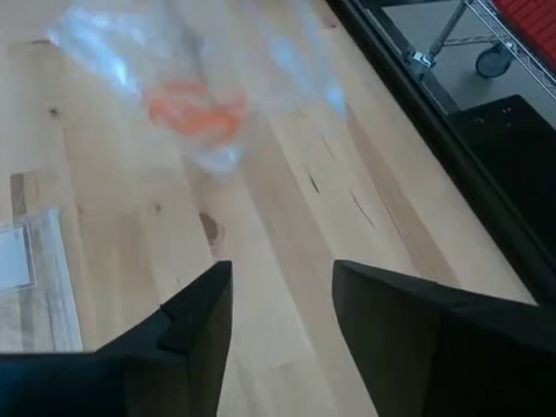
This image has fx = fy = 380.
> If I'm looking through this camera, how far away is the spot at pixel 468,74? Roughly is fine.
164cm
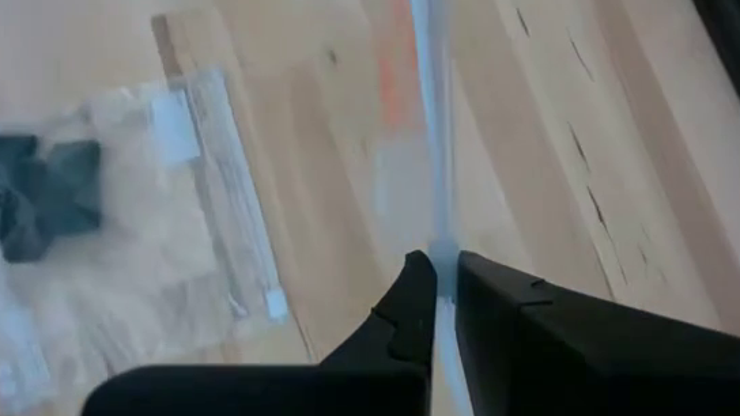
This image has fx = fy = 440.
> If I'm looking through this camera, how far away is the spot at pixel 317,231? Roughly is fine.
26cm
